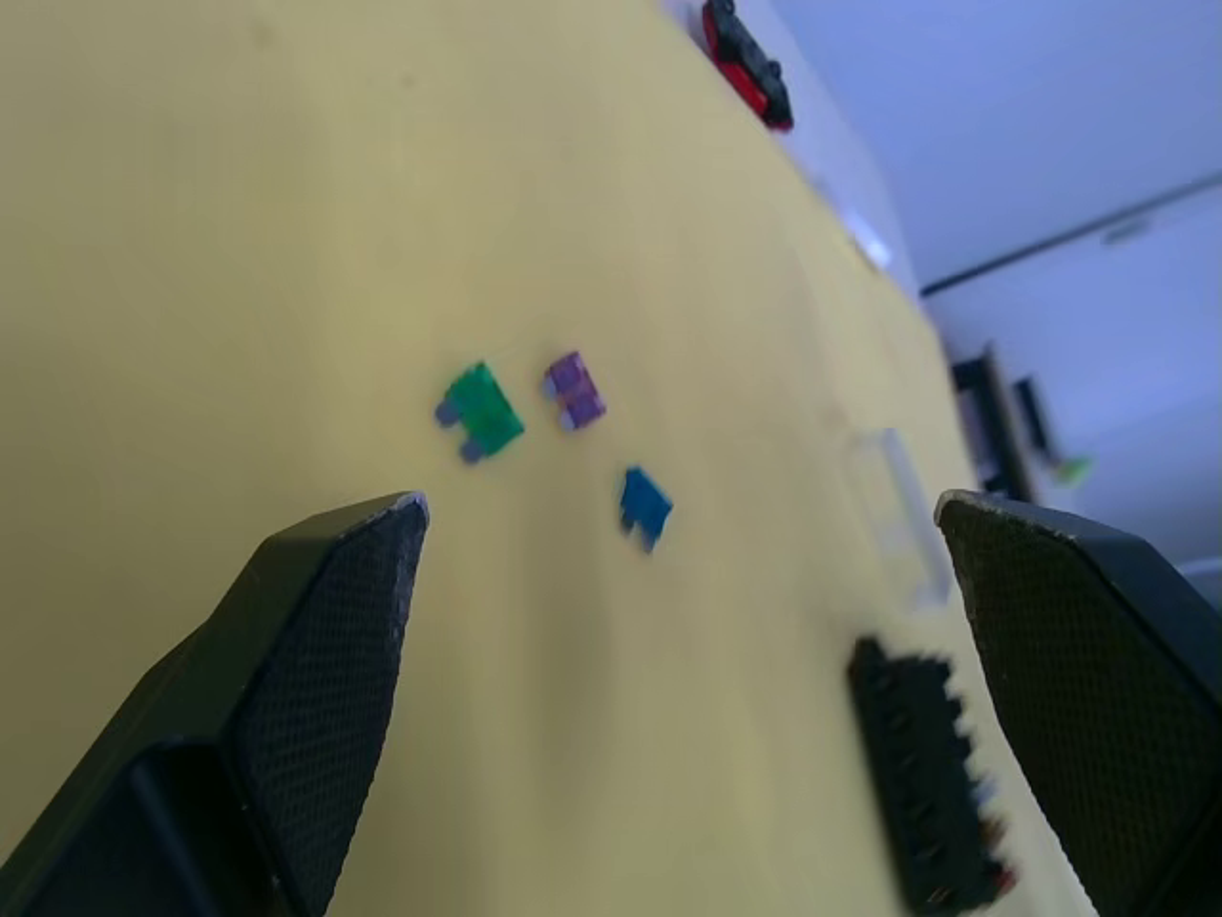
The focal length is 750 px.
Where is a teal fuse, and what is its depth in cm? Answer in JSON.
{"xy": [642, 503], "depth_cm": 21.9}
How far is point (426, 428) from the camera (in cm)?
16.2
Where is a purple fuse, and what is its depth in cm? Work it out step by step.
Position in the image: (575, 388)
Endpoints: (557, 362), (588, 425)
Apparent span = √((588 - 557)² + (425 - 362)²) = 70 px
True span ≈ 1.9 cm
Depth = focal length · true span / apparent span = 750 · 1.9 / 70 = 20.4 cm
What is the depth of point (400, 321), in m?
0.17
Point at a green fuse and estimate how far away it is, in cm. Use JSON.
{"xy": [476, 413], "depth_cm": 17.4}
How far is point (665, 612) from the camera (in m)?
0.21
